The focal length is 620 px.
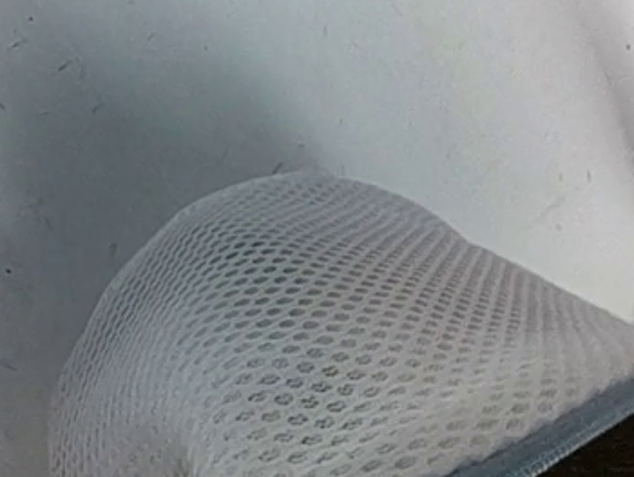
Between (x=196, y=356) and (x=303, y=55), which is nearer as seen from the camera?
(x=196, y=356)

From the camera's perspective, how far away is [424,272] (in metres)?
0.12

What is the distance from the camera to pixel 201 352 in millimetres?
112

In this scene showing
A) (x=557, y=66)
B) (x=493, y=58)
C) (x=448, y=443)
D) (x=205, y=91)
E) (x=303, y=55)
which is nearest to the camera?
(x=448, y=443)

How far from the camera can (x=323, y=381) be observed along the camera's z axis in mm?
94

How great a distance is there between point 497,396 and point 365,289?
0.04 m

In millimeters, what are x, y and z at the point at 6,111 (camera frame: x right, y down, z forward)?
(-98, -40, 177)

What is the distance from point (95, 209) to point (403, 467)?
14.9 cm

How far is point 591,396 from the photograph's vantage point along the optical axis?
0.08 metres

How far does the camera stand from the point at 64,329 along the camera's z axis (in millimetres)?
185

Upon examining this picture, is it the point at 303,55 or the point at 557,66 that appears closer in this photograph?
the point at 303,55

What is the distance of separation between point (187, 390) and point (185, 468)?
16 mm

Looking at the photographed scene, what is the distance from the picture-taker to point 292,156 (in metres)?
0.24

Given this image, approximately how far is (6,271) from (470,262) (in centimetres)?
13.7

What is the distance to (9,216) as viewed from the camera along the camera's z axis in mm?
177

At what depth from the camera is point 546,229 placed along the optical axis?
340mm

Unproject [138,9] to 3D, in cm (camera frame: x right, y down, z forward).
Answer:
(-6.2, -8.2, 20.5)

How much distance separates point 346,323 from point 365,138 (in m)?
0.17

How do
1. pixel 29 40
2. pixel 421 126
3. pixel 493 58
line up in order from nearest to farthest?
pixel 29 40 < pixel 421 126 < pixel 493 58

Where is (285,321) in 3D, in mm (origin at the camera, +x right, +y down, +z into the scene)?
(-5, 15, 109)

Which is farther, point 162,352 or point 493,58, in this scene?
point 493,58

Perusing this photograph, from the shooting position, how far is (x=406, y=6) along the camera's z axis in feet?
0.93
